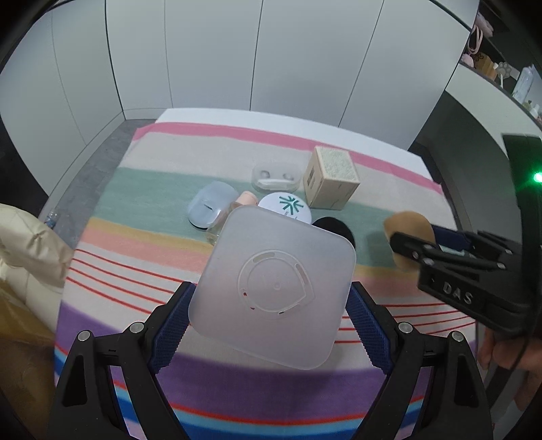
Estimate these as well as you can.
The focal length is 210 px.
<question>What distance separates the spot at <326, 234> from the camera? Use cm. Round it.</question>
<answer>12</answer>
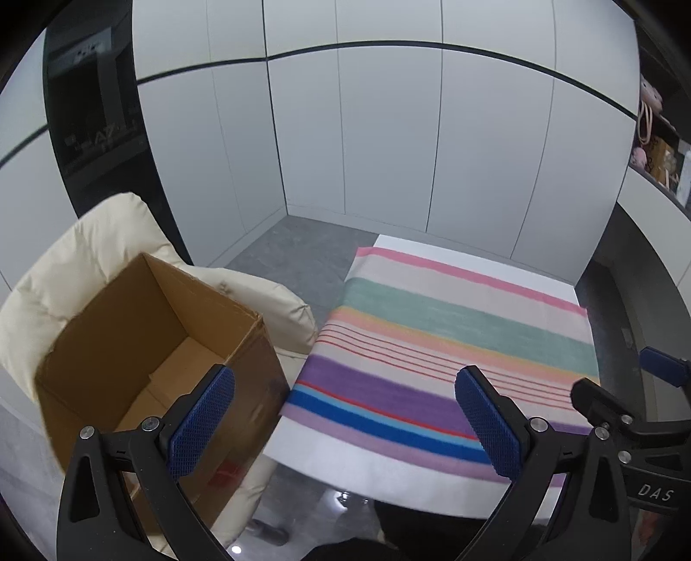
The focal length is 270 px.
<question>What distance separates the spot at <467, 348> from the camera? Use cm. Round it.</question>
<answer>40</answer>
